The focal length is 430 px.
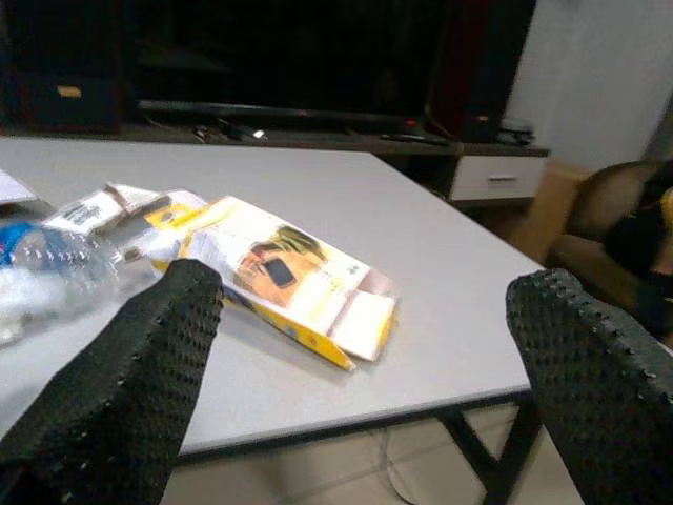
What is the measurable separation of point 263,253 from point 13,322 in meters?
0.175

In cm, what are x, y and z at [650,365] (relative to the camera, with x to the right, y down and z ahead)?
(4.7, 1.7, 6.3)

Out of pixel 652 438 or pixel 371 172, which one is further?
pixel 371 172

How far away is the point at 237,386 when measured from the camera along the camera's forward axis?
0.277m

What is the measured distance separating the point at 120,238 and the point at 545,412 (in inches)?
16.60

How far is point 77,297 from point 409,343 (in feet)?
0.842

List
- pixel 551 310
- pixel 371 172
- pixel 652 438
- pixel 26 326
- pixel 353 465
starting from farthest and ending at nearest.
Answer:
pixel 353 465
pixel 371 172
pixel 26 326
pixel 551 310
pixel 652 438

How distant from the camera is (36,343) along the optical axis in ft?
0.947

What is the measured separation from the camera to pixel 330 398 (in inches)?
10.89

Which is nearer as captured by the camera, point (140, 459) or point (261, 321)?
point (140, 459)

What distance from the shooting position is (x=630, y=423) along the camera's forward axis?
6.3cm

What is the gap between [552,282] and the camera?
0.087 m

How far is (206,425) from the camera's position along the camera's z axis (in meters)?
0.246

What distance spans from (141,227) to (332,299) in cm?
24.2

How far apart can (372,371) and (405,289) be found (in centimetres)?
13.0

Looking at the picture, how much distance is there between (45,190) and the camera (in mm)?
529

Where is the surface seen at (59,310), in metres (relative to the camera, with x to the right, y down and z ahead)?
(-0.202, 0.045, 0.306)

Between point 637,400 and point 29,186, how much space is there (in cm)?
65.3

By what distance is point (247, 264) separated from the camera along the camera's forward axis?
1.076 feet

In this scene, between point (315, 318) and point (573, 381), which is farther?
point (315, 318)

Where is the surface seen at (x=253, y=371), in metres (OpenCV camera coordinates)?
(-0.057, 0.084, 0.290)

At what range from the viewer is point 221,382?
0.278 meters

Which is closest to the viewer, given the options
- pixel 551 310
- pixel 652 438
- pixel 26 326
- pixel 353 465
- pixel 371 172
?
pixel 652 438
